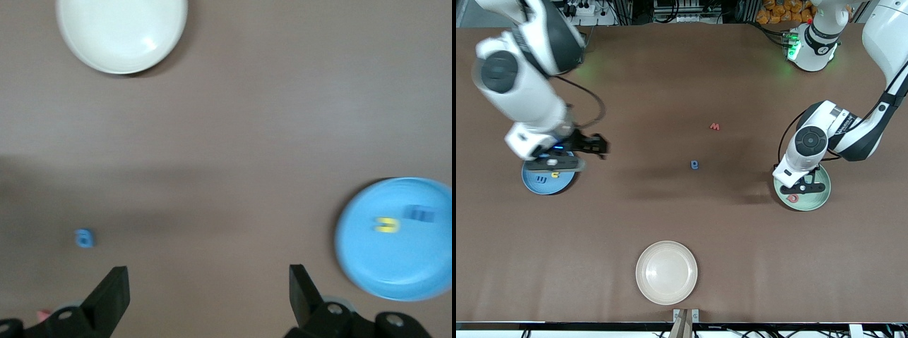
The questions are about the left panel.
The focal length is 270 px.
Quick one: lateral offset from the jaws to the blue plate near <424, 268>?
Maybe 33.1 centimeters to the right.

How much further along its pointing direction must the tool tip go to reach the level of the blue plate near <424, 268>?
I'd say 25.6 centimeters.

